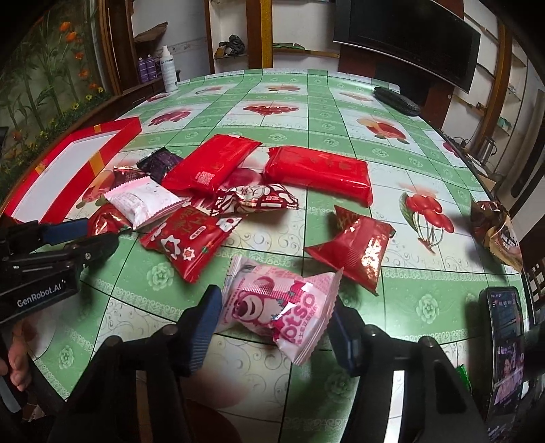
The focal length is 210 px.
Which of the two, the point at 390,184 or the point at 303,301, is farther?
the point at 390,184

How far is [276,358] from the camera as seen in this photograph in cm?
10.3

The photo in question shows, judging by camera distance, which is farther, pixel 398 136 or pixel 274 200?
pixel 398 136

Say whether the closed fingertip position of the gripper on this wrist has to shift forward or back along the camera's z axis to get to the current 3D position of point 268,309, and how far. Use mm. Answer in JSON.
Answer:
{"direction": "back", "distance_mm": 33}

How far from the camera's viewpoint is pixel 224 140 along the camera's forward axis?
0.725 feet

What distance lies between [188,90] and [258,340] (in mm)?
654

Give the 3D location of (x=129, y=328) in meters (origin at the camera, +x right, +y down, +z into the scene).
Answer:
(-0.094, 0.063, 0.109)

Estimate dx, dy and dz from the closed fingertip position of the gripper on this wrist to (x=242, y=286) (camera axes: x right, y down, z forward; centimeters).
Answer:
(-1.5, -1.0, -2.4)

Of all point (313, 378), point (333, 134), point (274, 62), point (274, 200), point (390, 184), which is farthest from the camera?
point (274, 62)

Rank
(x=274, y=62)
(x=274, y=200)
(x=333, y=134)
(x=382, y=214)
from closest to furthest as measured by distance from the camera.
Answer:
1. (x=274, y=200)
2. (x=382, y=214)
3. (x=333, y=134)
4. (x=274, y=62)

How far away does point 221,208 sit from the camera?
0.499ft

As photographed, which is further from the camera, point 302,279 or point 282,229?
point 282,229

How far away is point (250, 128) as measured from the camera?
26.9 cm

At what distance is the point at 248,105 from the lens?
1.102 ft

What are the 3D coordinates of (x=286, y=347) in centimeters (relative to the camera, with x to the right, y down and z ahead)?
(0.8, 5.3, 8.9)

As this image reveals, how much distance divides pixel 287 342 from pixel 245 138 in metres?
0.228

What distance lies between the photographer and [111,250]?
14.1 cm

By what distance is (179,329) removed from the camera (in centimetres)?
7.6

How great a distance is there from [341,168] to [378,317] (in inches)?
5.22

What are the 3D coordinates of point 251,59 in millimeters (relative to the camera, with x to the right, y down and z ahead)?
(-122, -1257, 1101)

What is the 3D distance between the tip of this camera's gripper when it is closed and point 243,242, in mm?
43

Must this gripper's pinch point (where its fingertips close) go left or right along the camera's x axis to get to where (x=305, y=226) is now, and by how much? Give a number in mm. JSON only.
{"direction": "right", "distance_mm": 27}

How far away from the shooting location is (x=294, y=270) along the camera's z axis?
137 mm

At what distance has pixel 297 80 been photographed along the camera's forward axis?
486 mm

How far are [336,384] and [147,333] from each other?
0.119m

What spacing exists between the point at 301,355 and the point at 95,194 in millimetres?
288

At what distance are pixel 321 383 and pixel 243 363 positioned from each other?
4.5 cm
